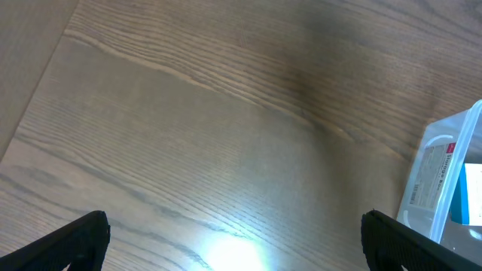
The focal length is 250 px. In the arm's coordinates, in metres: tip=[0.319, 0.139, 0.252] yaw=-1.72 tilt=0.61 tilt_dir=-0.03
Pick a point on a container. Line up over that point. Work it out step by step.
Container: at (450, 143)
Going straight down, the gripper lands at: (256, 187)
Gap right in the picture: about 0.235 m
Gap up in the picture: about 0.057 m
Picture right, in the arm's axes = (cos(yaw), sin(yaw)) = (cos(-1.72), sin(-1.72)) = (-0.149, -0.989)
Picture up, in the arm's axes = (-sin(yaw), cos(yaw)) = (0.989, -0.149)
Move = gap right * picture right + gap up * picture up = 0.235 * (-0.149, -0.989) + 0.057 * (0.989, -0.149) = (0.021, -0.241) m
New position = tip + move = (0.319, 0.139) + (0.021, -0.241) = (0.340, -0.102) m
Distance to move = sqrt(0.021^2 + (-0.241)^2) = 0.242 m
Already lined up (within 0.02 m)? 0.242 >= 0.02, so no
